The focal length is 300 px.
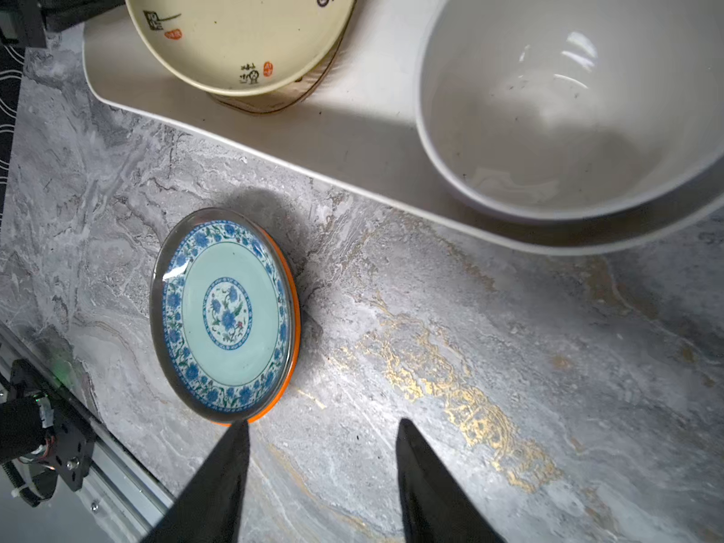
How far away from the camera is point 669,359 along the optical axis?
162 millimetres

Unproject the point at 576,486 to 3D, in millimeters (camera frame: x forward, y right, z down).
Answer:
(173, 107, 101)

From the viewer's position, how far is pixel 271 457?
0.776 ft

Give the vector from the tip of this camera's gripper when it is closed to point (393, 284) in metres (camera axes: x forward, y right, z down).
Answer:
(0.109, 0.033, -0.041)

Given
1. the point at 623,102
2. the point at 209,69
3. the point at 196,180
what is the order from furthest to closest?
the point at 196,180 > the point at 209,69 > the point at 623,102

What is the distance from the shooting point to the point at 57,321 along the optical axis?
34.4cm

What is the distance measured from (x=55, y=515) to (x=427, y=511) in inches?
20.76

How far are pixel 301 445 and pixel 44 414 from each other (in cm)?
34.8

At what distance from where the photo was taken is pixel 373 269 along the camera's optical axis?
20.8cm

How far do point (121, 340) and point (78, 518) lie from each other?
0.211 m

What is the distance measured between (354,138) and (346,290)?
0.324 ft

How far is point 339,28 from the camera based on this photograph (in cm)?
18.8

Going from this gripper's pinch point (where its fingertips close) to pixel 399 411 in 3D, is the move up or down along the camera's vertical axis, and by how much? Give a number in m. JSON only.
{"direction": "down", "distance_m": 0.036}

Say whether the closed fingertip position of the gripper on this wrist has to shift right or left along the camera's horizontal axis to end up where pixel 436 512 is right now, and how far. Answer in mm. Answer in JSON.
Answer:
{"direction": "right", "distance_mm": 29}

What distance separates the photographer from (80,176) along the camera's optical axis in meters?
0.327

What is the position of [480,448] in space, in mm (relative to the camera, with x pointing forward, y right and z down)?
(187, 66, 95)

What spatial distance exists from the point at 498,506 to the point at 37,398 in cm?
49.4

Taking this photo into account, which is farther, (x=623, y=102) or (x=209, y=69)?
(x=209, y=69)

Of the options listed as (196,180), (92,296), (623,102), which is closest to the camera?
(623,102)

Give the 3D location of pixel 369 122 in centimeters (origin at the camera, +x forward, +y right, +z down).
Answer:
(20.5, 0.3, -9.4)

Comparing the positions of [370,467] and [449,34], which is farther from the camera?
[370,467]

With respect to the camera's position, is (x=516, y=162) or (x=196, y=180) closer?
(x=516, y=162)

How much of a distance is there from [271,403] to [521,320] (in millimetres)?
161

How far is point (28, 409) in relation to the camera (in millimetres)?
312

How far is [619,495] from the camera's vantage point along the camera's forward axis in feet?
0.549

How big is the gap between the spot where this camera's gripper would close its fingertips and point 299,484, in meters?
0.170

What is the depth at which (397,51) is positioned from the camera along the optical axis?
0.649ft
